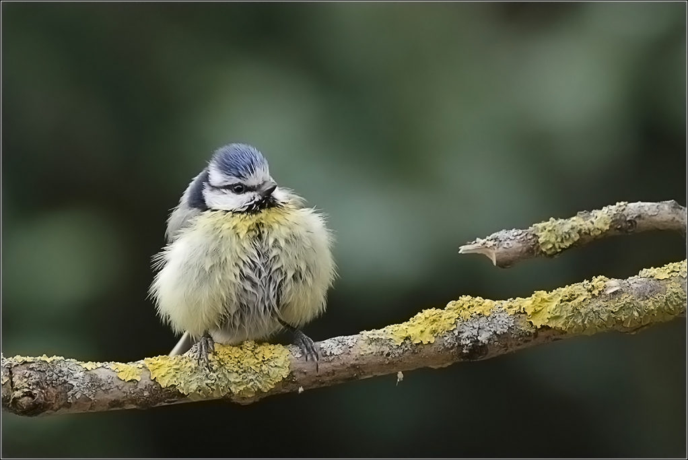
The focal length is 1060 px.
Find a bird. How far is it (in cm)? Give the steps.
Position in the image: (242, 258)
Edge pixels: (207, 364), (252, 147)
Apparent size = √((252 - 207)² + (364 - 147)²) = 222 px
Physical size ≈ 7.3 cm
Depth = focal length · physical size / apparent size = 1060 · 7.3 / 222 = 34.9 cm
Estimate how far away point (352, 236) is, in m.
0.40
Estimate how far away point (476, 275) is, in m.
0.42
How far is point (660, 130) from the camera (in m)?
0.42
